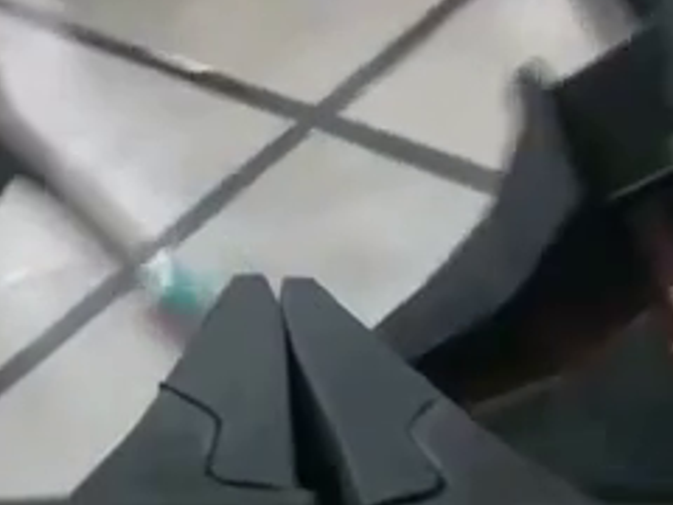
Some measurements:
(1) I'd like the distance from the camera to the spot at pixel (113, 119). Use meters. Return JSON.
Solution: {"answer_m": 2.509}
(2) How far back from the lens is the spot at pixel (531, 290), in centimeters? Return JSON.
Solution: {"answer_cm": 14.2}
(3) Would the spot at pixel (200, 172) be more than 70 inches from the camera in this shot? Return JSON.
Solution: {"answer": true}
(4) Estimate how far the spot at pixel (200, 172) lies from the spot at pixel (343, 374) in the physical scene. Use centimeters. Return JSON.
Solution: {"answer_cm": 218.9}
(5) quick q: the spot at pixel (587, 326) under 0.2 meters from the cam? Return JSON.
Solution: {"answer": true}
